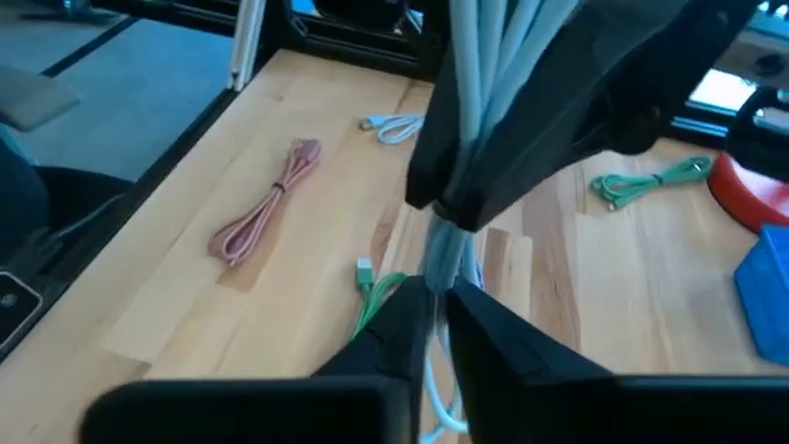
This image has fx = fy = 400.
Query: Straight-line distance, gripper fingertips to the blue basket seen at (760, 273)? Reply in plain English.
Result: Around 0.384 m, I'd say.
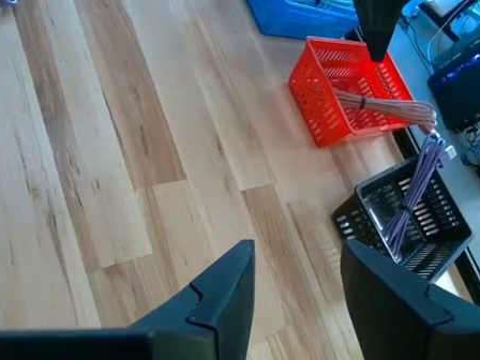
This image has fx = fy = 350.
Query: Straight-line distance, gripper fingertips to the blue basket seen at (288, 19)? Reply in plain English.
Result: Around 0.354 m, I'd say.
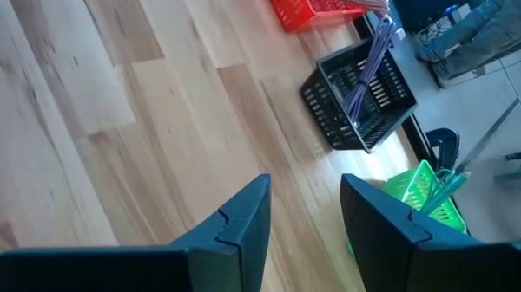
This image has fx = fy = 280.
Query: Straight-line distance, gripper fingertips to the black basket seen at (388, 106)? Reply in plain English.
Result: Around 0.338 m, I'd say.
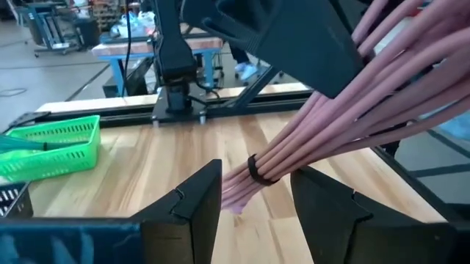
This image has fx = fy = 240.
Query: Straight-line distance, gripper fingertips to the green basket seen at (26, 165)? Reply in plain English.
Result: Around 0.437 m, I'd say.
